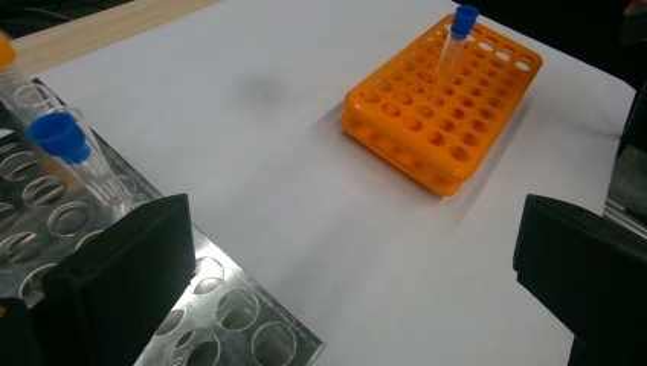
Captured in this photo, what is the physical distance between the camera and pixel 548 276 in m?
0.076

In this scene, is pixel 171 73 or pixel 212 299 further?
pixel 171 73

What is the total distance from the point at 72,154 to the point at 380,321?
0.205 m

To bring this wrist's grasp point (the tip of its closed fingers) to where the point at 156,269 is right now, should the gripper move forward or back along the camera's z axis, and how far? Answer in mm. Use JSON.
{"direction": "back", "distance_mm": 41}

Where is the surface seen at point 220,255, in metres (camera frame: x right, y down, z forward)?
(-0.051, 0.037, 0.166)

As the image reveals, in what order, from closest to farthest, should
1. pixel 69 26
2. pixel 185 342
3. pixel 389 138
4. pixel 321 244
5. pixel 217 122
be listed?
pixel 185 342, pixel 321 244, pixel 389 138, pixel 217 122, pixel 69 26

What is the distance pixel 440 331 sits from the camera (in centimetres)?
23.3

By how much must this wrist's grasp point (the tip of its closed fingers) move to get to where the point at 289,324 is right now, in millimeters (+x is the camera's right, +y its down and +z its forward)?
(-26, 59, 40)

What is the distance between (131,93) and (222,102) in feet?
0.278

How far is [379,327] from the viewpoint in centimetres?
22.9

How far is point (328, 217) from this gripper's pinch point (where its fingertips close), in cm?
16.1

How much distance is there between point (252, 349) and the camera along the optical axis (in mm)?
144

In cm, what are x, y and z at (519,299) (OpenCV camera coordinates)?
(15.4, 9.2, 25.6)

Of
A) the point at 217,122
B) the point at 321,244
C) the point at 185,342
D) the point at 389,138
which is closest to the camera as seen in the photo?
the point at 185,342

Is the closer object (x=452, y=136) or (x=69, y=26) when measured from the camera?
(x=452, y=136)

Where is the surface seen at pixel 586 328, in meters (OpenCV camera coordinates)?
(0.055, 0.031, 0.068)

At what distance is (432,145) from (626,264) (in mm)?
215

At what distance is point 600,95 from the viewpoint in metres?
0.439

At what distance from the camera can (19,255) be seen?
15.1 cm

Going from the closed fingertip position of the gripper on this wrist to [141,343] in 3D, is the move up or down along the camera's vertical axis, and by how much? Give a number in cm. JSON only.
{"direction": "down", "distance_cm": 2.7}

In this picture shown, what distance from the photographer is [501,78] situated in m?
0.341

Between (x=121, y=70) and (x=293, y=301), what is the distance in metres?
0.287

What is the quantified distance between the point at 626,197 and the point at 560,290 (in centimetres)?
165.2

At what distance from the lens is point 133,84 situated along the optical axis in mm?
323

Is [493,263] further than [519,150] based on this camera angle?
No

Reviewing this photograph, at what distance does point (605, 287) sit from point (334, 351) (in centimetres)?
18.2

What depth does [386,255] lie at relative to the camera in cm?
26.1
